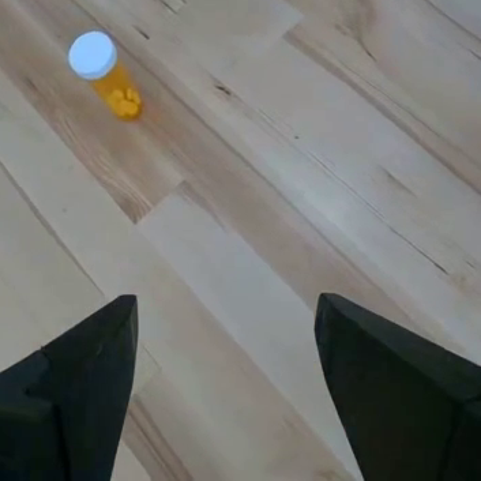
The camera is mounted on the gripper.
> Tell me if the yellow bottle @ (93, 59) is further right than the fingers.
no
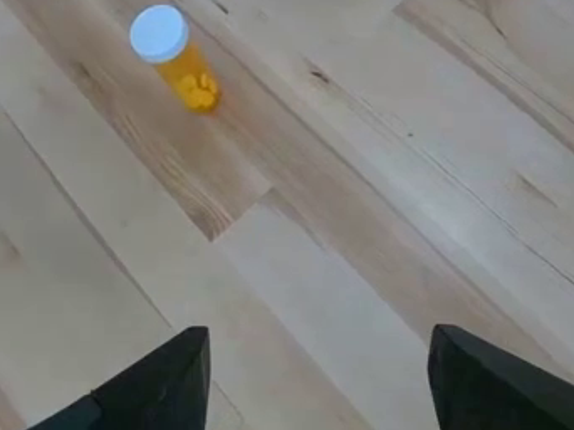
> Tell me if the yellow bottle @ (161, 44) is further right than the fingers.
no
